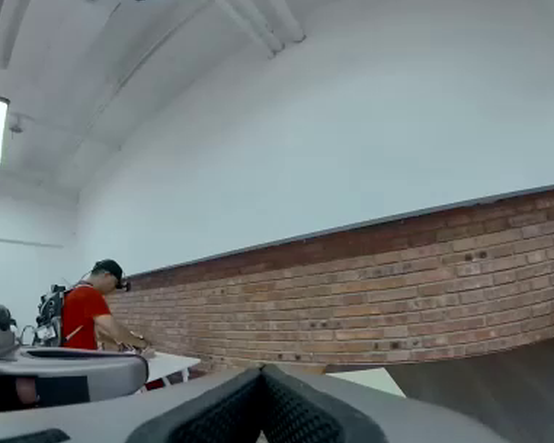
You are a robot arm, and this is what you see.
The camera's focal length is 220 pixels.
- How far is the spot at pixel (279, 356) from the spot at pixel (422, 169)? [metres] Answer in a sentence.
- The spot at pixel (279, 356) and the spot at pixel (422, 169) are 1.194 m apart.
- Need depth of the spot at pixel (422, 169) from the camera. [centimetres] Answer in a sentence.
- The spot at pixel (422, 169) lies at roughly 87.5 cm from the camera.
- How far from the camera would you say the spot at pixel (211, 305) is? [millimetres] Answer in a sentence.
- From the viewpoint of this photo, the spot at pixel (211, 305) is 1399 mm away.
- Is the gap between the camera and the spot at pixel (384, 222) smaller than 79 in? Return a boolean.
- true
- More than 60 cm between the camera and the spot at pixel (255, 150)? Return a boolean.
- true
